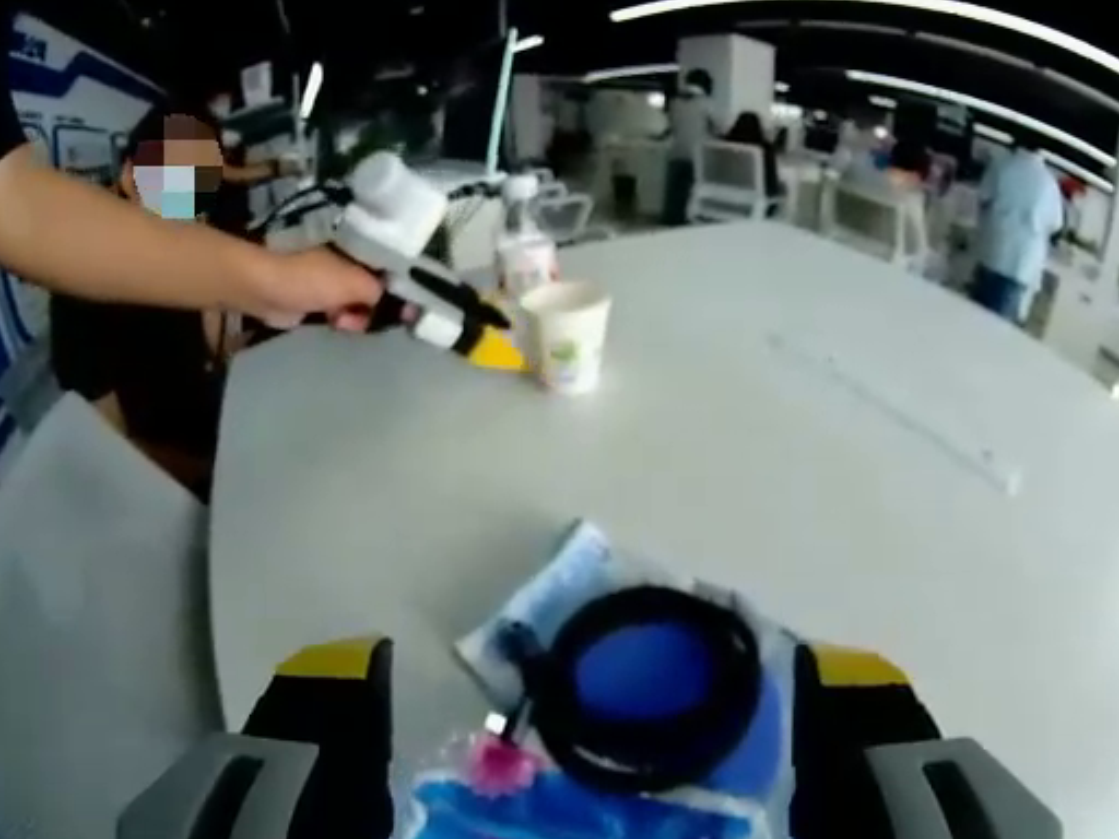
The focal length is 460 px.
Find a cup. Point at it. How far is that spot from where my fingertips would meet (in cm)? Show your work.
Where the fingertips would meet: at (623, 630), depth: about 12.8 cm
Cup: at (580, 337), depth: about 36.6 cm
Ahead = object depth - fingertip depth = 36.6 - 12.8 = 23.8 cm
Right of the fingertips: about -1.5 cm
Down from the fingertips: about -13.8 cm
Straight-line distance = sqrt(ahead^2 + right^2 + down^2) = sqrt(23.8^2 + (-1.5)^2 + (-13.8)^2) = 27.6 cm
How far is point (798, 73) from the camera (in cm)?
256.1
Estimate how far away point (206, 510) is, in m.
0.319
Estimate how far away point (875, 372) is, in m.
0.426
